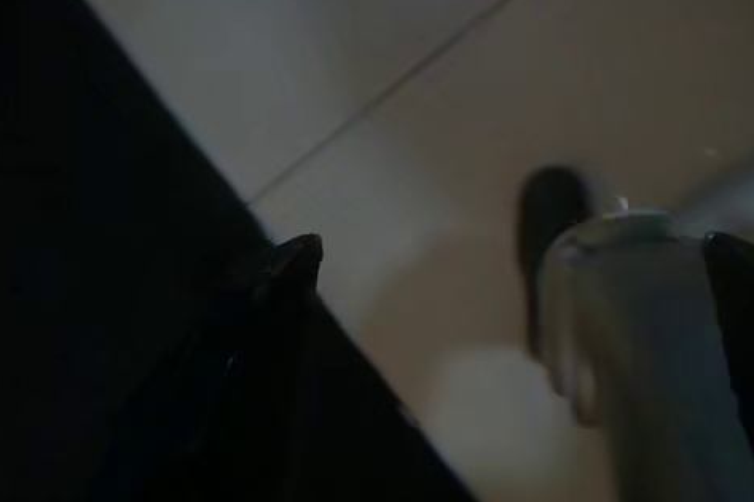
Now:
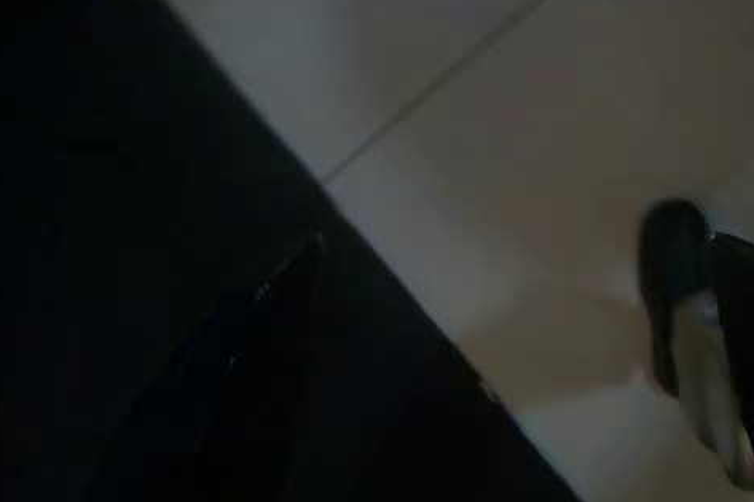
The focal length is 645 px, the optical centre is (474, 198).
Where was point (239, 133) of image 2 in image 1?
[169, 152]
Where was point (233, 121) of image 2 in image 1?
[163, 140]
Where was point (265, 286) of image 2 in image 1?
on the gripper
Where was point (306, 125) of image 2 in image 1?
[239, 146]
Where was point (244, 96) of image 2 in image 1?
[175, 114]
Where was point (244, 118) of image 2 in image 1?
[175, 137]
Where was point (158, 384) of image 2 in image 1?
on the gripper
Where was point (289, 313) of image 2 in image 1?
on the gripper
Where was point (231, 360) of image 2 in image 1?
on the gripper
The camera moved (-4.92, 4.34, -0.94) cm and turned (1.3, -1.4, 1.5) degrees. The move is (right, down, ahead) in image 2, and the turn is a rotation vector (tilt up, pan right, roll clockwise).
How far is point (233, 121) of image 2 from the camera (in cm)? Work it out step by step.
Same point in image 1: (163, 140)
Lens distortion: small
With the camera's turn undone = (163, 140) rotated by (-1.3, 1.4, -1.5) degrees = (181, 163)
Shift in x = 181 − 233 = -52 px
Pixels from centre = 181 − 474 = -293 px
Depth = (focal length × move right − pixels from centre × move ahead) / shift = (645 × (-4.92) − (-293) × (-0.94)) / (-52) = (-3173.4 − 275.42) / (-52) = -3448.82 / (-52) = 66.3 cm
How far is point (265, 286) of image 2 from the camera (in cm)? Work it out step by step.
Same point in image 1: it moves with the camera, so can't triangulate
Estimated depth ≈ 8.6 cm
